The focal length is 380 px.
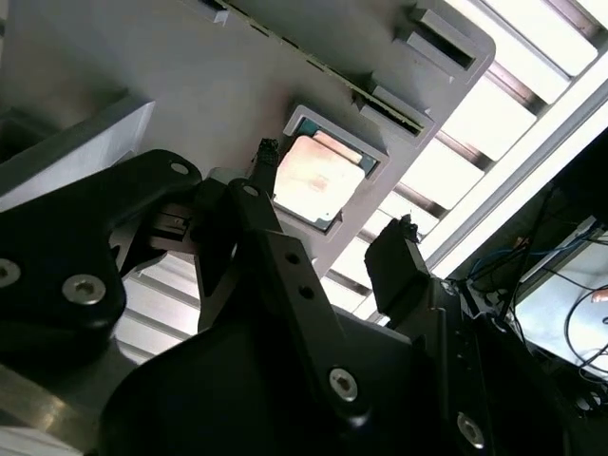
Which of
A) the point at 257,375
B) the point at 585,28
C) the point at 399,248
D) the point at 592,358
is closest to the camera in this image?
the point at 257,375

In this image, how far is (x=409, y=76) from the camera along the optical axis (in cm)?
19.2

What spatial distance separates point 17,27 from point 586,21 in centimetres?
28.2

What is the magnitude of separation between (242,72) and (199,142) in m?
0.046

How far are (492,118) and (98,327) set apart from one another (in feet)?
0.716

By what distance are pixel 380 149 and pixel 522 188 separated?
0.318 ft

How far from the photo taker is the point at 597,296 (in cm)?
118.1

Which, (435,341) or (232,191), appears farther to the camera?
(232,191)

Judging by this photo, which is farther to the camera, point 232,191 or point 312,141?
point 312,141

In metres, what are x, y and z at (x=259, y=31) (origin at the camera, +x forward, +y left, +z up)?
(0.172, 0.020, 0.089)

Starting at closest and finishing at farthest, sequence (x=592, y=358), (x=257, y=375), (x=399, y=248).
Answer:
(x=257, y=375) < (x=399, y=248) < (x=592, y=358)

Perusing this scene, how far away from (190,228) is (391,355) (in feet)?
0.205

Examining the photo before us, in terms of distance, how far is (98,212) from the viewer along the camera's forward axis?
0.259ft

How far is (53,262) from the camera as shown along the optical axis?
0.064 metres

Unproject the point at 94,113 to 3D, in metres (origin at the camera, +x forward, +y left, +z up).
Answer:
(0.207, 0.115, 0.063)

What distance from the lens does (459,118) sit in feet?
0.686

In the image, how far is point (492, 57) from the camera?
0.185 metres

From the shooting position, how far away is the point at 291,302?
7.4cm

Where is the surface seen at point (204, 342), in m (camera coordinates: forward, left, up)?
(0.068, 0.018, -0.021)

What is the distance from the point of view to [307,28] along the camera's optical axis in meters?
0.182

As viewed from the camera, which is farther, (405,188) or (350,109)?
(405,188)

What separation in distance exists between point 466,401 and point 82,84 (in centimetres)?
22.5

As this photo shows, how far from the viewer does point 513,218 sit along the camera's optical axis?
3.970ft
